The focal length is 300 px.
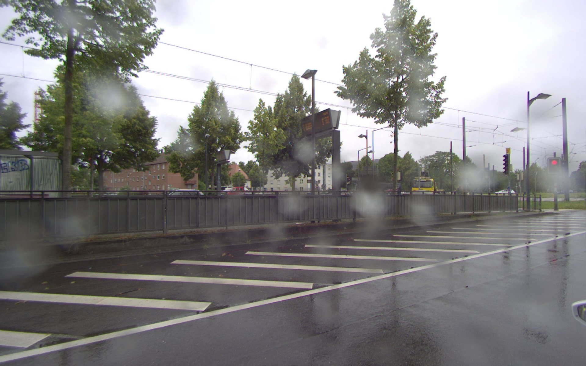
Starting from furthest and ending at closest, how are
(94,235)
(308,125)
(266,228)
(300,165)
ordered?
(300,165)
(308,125)
(266,228)
(94,235)

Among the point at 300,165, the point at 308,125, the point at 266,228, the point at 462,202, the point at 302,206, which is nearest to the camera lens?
the point at 266,228

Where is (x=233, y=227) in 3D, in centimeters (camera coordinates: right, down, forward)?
(-156, 103, 757)

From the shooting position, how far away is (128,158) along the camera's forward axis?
97.6 feet

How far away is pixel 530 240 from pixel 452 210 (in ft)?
14.6

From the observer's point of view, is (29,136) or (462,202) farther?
(29,136)

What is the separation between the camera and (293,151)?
117 ft

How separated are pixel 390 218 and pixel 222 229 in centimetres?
596

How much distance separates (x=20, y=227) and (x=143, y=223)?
198 centimetres

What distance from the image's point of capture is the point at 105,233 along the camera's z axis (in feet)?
20.5

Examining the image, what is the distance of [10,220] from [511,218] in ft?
55.4

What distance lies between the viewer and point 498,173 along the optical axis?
21.3m

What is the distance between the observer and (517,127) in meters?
17.1

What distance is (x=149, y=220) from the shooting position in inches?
258

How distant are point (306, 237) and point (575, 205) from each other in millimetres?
21307

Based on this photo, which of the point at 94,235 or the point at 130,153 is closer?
the point at 94,235

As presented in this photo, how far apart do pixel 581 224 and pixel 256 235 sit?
12286 millimetres

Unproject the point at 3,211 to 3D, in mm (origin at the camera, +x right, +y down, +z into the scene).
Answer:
(-5178, 447, 5334)

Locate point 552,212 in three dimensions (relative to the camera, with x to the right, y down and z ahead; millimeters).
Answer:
(13574, 1394, 15837)

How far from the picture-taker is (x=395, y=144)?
37.8 ft

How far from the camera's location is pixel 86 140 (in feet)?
48.1

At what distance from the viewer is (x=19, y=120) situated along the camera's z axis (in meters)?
24.6

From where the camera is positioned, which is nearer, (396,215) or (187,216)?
(187,216)
